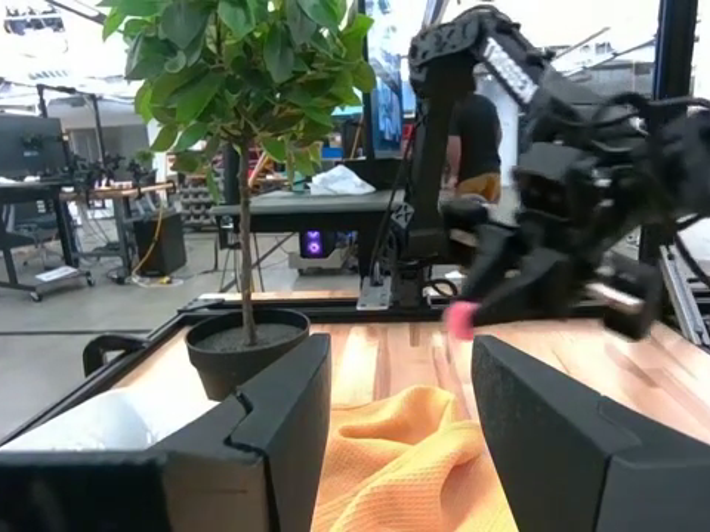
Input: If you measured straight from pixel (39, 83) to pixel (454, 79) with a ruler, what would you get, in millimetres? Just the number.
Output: 5490
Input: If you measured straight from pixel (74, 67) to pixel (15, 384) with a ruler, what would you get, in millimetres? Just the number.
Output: 3692
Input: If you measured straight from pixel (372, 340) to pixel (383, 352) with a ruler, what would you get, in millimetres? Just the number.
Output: 46
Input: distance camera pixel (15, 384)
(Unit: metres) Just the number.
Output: 2.349
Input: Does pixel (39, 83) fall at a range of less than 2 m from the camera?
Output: no
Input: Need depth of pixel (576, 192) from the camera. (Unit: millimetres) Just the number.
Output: 323
